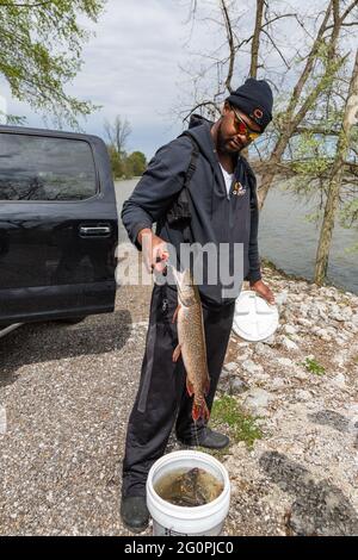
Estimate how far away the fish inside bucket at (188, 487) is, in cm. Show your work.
Endpoints: (154, 490), (223, 484)
Real size ≈ 38.5 cm
Apparent size = √((223 - 154)² + (490 - 484)²) = 69 px
Focal length ≈ 400 px
Depth = focal length · real size / apparent size = 400 · 38.5 / 69 = 223.2 cm
